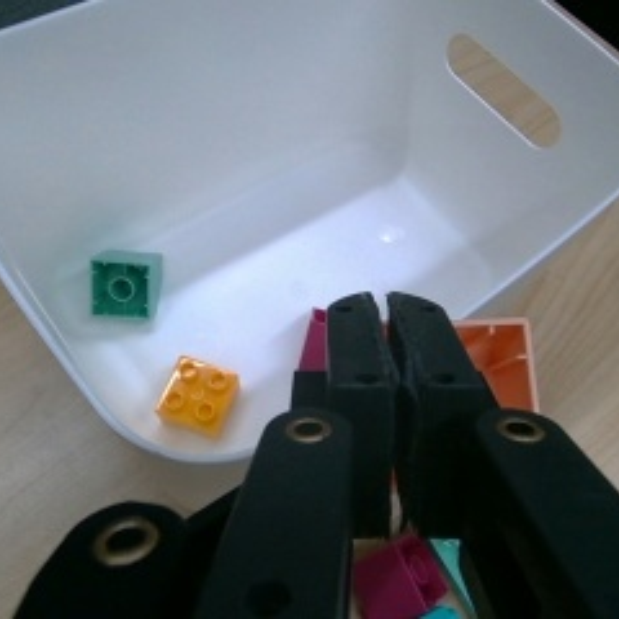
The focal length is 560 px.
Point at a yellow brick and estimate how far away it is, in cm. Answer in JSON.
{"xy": [199, 393], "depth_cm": 28.4}
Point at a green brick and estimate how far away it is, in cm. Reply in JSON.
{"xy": [125, 282], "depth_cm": 30.0}
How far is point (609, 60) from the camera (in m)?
0.248
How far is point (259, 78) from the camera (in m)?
0.300
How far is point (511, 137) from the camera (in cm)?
30.7
